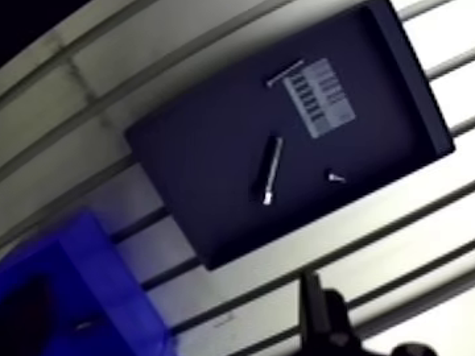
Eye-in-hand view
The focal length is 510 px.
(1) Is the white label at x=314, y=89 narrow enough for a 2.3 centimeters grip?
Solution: No.
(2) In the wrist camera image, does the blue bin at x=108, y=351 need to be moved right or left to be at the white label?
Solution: Right.
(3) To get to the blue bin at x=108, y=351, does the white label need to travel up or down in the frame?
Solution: Down.
